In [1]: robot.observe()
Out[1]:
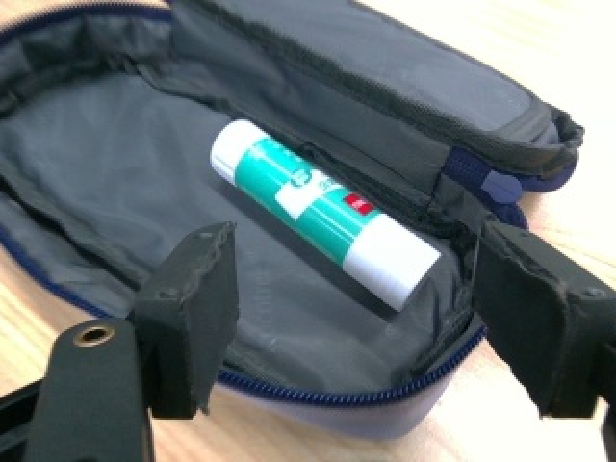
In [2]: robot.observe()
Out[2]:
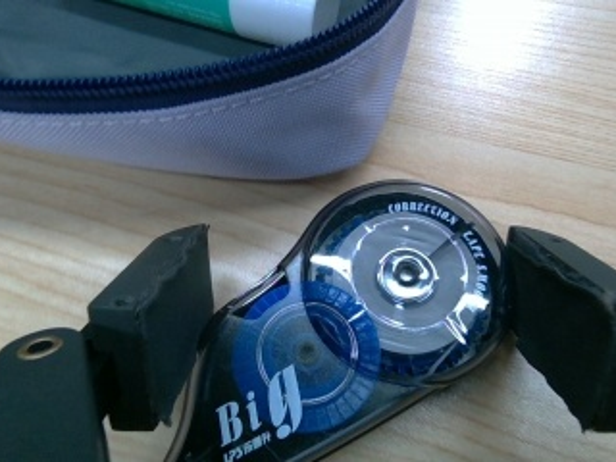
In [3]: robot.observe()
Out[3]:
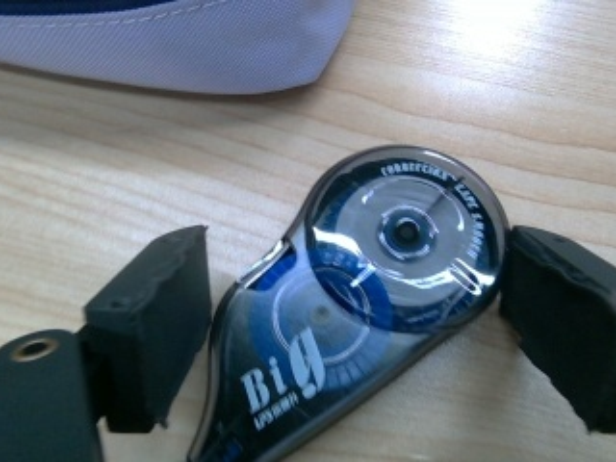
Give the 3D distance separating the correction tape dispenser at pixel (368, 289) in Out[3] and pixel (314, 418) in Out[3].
Roughly 1.0 inches.

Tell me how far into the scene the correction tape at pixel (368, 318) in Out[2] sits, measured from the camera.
About 3.1 inches from the camera.

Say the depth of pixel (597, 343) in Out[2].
Depth: 2.4 inches.

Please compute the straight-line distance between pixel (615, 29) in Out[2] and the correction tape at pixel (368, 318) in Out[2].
Roughly 5.7 inches.

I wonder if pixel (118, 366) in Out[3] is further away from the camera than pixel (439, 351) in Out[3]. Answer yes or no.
no

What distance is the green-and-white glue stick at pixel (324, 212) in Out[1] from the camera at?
Roughly 5.8 inches from the viewpoint.

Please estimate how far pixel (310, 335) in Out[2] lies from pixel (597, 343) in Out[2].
Approximately 1.8 inches.

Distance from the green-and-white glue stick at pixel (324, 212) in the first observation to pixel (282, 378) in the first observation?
2.3 inches

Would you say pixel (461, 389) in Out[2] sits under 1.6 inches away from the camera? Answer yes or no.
no

